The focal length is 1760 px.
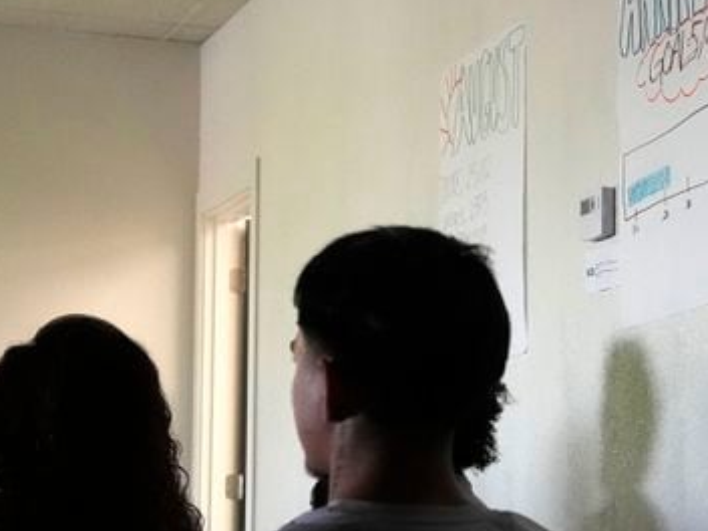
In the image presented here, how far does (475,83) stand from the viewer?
3.51 metres

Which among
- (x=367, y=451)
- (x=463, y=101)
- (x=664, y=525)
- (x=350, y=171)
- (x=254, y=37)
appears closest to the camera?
(x=367, y=451)

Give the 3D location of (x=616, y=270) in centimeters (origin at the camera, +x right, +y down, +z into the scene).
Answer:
(43, 1, 288)

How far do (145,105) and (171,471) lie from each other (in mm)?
3421

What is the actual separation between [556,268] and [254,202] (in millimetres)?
1972

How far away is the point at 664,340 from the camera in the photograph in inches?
107

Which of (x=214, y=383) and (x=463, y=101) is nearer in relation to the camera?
(x=463, y=101)

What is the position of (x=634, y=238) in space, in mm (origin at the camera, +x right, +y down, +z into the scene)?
(453, -44, 2817)

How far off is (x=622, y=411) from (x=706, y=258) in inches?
14.7

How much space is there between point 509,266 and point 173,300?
8.13 feet

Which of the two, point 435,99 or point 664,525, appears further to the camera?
point 435,99

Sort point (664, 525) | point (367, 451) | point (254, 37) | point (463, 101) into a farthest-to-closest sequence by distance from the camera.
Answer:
point (254, 37)
point (463, 101)
point (664, 525)
point (367, 451)

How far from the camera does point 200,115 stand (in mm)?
5679

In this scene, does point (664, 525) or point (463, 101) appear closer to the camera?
point (664, 525)

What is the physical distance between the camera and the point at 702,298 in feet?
8.51

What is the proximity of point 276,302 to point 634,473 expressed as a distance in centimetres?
206

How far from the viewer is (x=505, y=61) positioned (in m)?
3.37

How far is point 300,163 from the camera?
15.2 feet

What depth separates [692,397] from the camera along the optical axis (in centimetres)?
262

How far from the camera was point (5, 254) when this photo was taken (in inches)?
214

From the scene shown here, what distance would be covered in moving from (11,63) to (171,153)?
0.57 m

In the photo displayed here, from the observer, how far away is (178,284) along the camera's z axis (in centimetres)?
564

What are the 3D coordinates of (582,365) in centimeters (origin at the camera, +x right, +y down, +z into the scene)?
(39, 17, 301)
